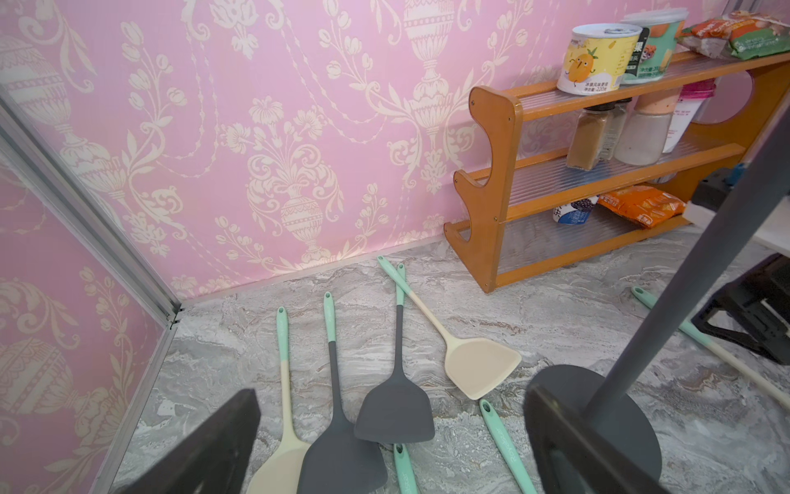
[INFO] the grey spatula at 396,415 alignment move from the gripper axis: Right: 1 cm / down: 25 cm.
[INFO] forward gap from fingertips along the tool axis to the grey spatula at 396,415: 15 cm.
